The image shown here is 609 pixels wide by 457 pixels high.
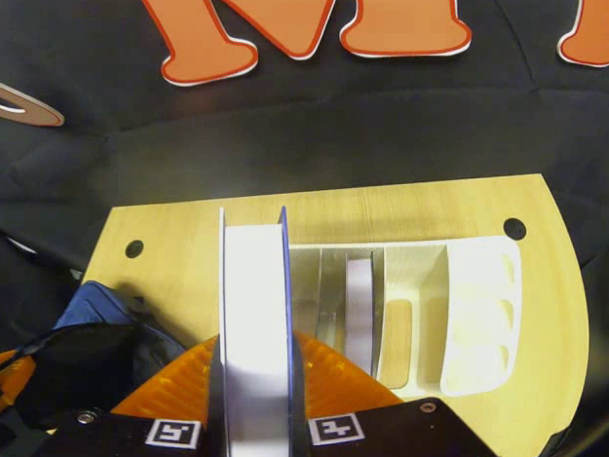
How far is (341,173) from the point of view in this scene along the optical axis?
59.1cm

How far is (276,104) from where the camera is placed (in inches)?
15.39

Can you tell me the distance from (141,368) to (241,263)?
48.8 centimetres

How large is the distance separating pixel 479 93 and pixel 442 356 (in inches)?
15.43

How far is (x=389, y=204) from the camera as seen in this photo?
0.623 m

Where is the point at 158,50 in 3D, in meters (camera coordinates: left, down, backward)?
(0.157, -0.230, -0.273)

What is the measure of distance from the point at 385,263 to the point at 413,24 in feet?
1.061

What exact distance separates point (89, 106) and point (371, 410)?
50.1 cm

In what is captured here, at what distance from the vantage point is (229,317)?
0.145 m

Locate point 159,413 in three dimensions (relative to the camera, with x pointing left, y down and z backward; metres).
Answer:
(0.041, 0.068, -0.074)

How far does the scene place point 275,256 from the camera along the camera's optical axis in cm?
16.4

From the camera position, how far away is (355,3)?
0.748ft

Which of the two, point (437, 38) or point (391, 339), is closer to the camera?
point (437, 38)

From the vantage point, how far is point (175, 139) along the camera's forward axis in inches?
18.14

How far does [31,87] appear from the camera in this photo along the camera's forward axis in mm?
274

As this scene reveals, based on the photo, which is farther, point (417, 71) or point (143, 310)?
point (143, 310)

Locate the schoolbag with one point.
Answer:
(96, 349)

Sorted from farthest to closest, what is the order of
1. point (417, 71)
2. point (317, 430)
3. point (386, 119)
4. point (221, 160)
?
point (221, 160) > point (386, 119) > point (417, 71) > point (317, 430)
